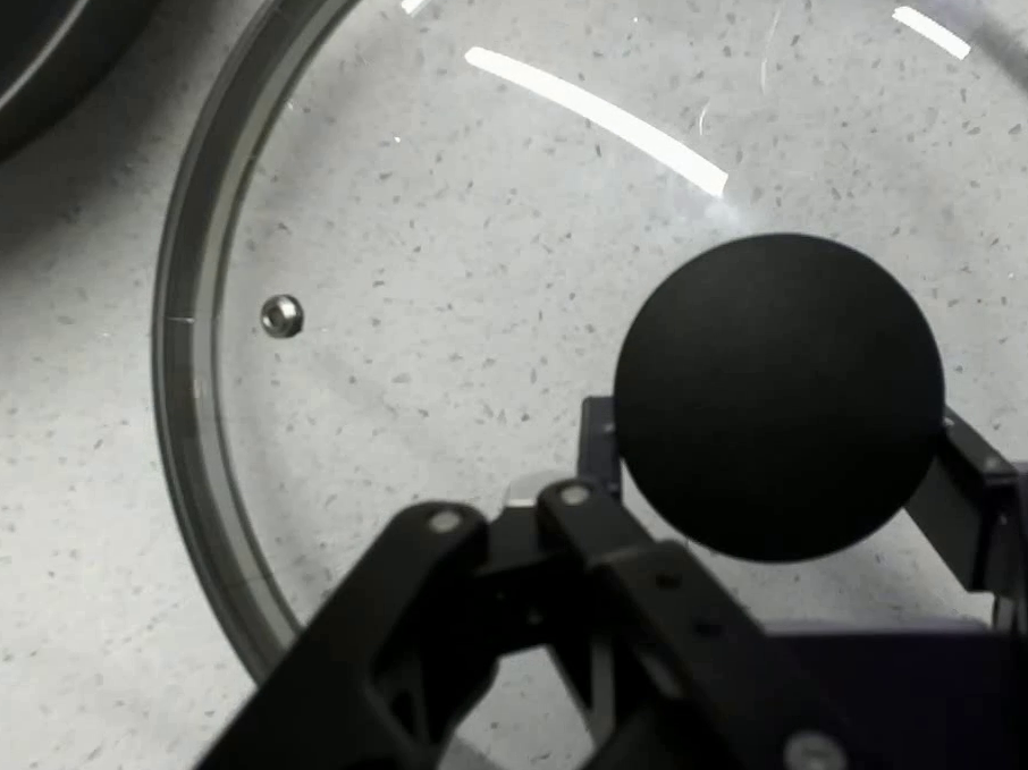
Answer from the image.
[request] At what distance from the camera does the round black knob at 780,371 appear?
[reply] It's roughly 14.7 cm from the lens.
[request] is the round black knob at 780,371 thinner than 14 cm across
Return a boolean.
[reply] true
